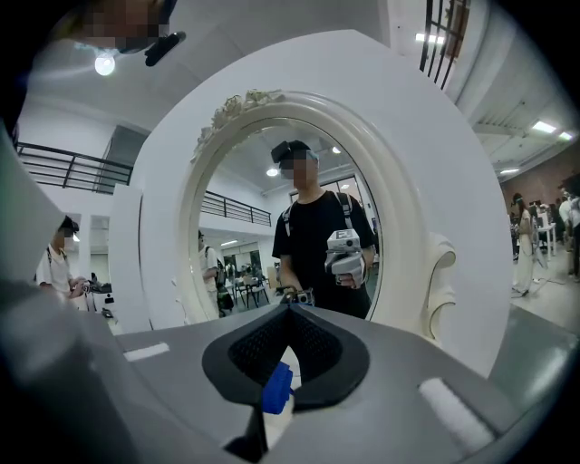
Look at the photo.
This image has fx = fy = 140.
Q: Estimate how far the surface at [235, 121] lies from the surface at [394, 174] in the physical scene. (in meters) Use a full sentence.
A: The 3D distance between the surface at [394, 174] and the surface at [235, 121] comes to 0.356m.
Q: Is it the surface at [227, 143] or the surface at [383, 148] that's closer to the camera? Use a full sentence.
A: The surface at [227, 143] and the surface at [383, 148] differ in depth, and the closer of them is the surface at [383, 148].
Q: Find the depth of the surface at [196, 154]. (in meters) Use a full sentence.
A: The estimated depth of the surface at [196, 154] from the camera is 0.313m.
